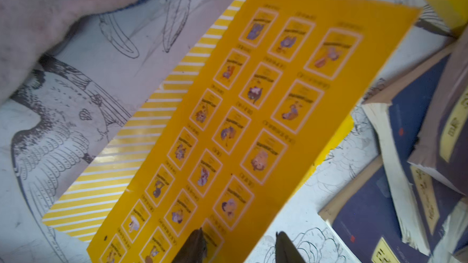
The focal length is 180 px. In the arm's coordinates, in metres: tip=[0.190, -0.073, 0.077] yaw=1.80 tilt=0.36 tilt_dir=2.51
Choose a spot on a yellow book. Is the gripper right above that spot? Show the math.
Yellow book: at (302, 50)
Spot straight below the gripper: (240, 241)
Gap right in the image ≈ 0.038 m
Gap up in the image ≈ 0.092 m
Image right, in the arm's axes = (cos(yaw), sin(yaw)) = (cos(1.80), sin(1.80)) = (-0.227, 0.974)
Image up, in the arm's axes = (-sin(yaw), cos(yaw)) = (-0.974, -0.227)
Move = gap right * image right + gap up * image up = 0.038 * (-0.227, 0.974) + 0.092 * (-0.974, -0.227) = (-0.098, 0.016) m
Target = tip + move = (0.190, -0.073) + (-0.098, 0.016) = (0.092, -0.057) m
Distance to move = sqrt((-0.098)^2 + 0.016^2) = 0.099 m
Lined up (within 0.02 m)? 0.099 >= 0.02, so no
